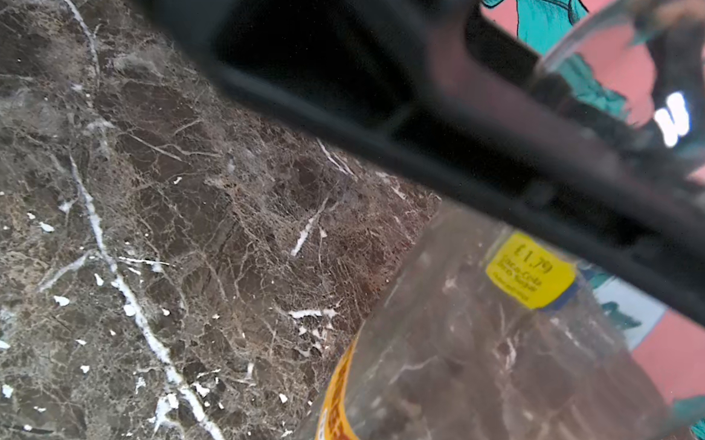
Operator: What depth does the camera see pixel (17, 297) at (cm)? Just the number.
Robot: 24.6
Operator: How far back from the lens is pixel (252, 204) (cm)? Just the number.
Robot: 36.3
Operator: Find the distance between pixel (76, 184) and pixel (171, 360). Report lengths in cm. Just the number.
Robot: 14.5
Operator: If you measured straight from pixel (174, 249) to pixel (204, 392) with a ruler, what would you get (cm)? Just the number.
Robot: 10.5
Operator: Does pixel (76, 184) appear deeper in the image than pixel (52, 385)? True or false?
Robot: True
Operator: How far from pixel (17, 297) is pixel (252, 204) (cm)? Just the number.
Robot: 16.8
